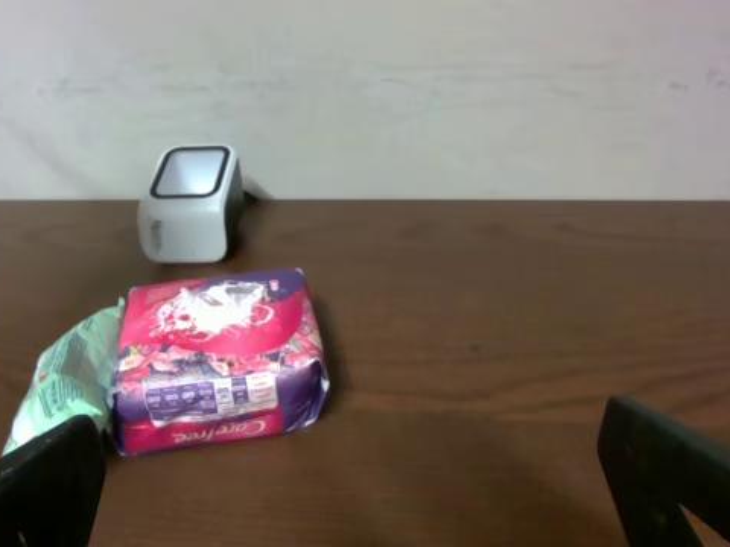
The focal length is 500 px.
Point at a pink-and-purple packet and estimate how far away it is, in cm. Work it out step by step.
Location: (219, 374)
Edges: (116, 373), (320, 344)
Size in the image = √((320 − 116)² + (373 − 344)²) = 206 px
Actual size ≈ 11.8 cm
Distance from the camera = focal length × actual size ÷ size in the image = 500 × 11.8 ÷ 206 = 28.6 cm
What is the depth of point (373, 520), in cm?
25.7
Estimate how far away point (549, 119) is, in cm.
53.5
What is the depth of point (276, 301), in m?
0.326
